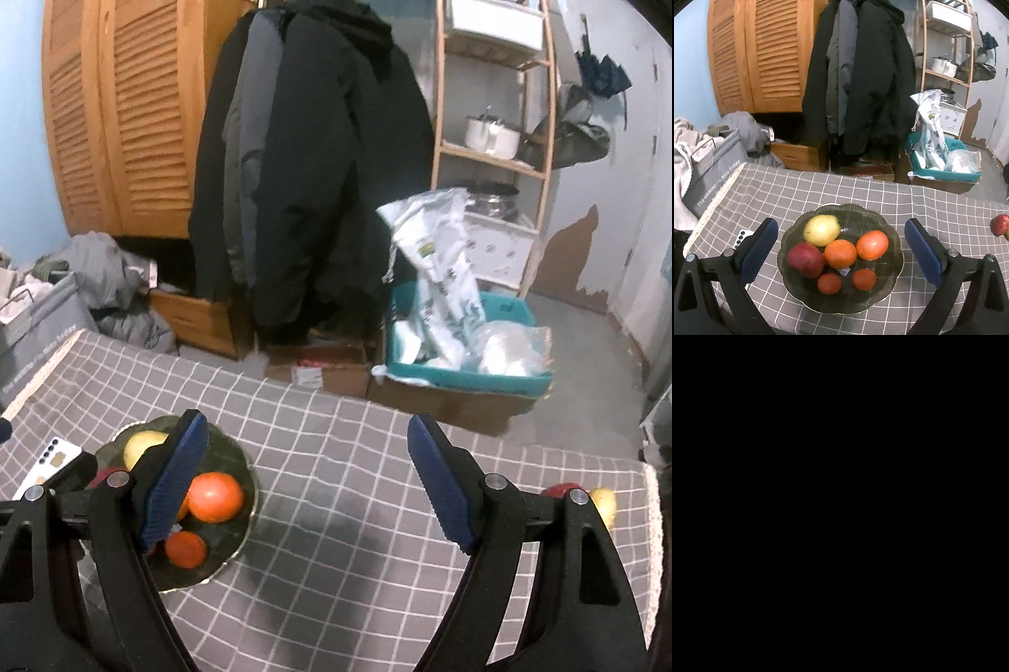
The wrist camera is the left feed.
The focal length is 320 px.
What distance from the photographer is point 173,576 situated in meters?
0.25

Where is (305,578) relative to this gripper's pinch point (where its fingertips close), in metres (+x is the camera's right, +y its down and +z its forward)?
(-0.015, 0.214, 0.130)

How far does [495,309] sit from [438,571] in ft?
2.06

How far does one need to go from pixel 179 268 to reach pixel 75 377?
656 mm

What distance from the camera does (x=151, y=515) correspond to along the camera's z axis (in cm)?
6.0

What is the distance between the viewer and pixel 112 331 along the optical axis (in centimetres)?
78.6

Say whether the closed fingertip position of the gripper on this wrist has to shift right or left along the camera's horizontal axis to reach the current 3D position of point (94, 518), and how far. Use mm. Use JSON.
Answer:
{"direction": "left", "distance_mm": 44}

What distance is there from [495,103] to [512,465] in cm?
99.2

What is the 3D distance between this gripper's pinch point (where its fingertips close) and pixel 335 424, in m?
0.30

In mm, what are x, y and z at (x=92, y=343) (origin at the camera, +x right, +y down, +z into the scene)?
(-480, 16, 499)

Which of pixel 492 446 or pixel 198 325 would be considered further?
pixel 198 325

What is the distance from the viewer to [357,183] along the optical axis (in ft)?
1.83

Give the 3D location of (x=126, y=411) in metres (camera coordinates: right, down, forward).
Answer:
(-0.337, 0.123, 0.426)

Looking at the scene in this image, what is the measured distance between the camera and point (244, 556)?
10.64 inches

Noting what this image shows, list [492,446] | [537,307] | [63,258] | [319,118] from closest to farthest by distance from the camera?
[492,446]
[319,118]
[63,258]
[537,307]

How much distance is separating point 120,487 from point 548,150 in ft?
2.91

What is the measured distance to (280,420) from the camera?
0.43 meters

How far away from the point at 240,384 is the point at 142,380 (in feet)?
0.59

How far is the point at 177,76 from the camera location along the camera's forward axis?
1.556 ft

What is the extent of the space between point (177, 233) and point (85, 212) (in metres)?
0.46

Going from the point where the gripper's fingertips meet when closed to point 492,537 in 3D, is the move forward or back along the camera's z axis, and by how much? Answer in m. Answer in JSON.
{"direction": "back", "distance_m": 0.075}

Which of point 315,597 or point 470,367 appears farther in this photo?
point 470,367

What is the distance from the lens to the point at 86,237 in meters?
0.70

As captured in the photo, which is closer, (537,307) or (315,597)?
(315,597)

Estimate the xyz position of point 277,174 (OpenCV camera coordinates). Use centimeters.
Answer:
(-10.0, -28.9, 50.9)

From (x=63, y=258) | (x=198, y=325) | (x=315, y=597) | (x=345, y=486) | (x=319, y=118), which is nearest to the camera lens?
(x=315, y=597)

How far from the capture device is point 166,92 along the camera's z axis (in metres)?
0.51
